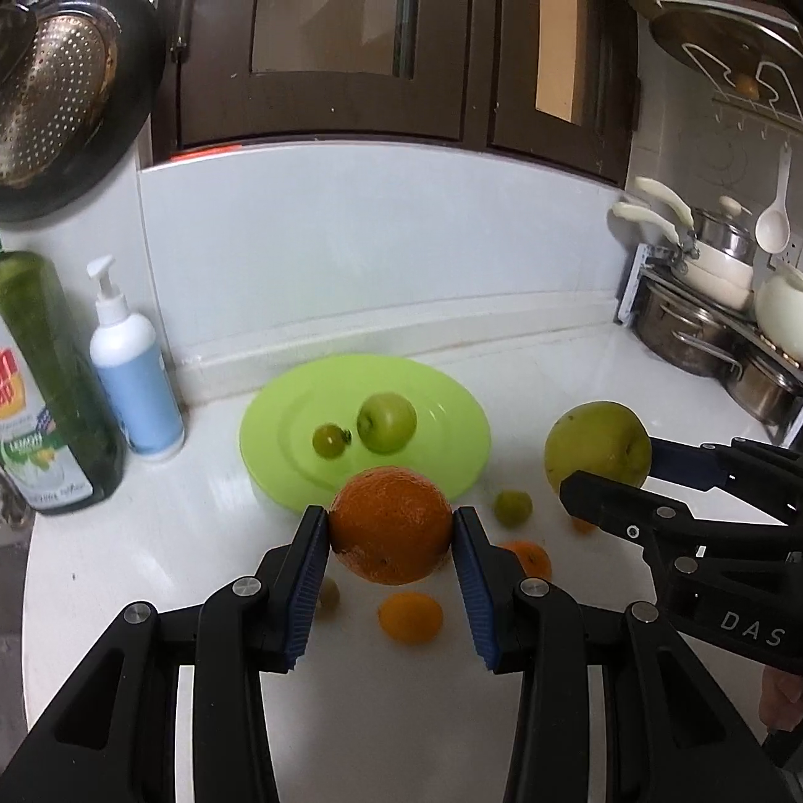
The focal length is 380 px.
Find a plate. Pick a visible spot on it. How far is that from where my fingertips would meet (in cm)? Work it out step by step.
Where the fingertips would meet: at (388, 517), depth ≈ 13.1 cm
Plate: at (456, 460), depth ≈ 31.1 cm
Forward = object depth - fingertip depth = 31.1 - 13.1 = 18.0 cm
Right of the fingertips ≈ 5.7 cm
Down from the fingertips ≈ 0.0 cm
Total distance = √(forward² + right² + down²) = √(18.0² + 5.7² + 0.0²) = 18.9 cm
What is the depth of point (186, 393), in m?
0.360
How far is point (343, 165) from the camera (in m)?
0.300
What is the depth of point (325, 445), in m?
0.304
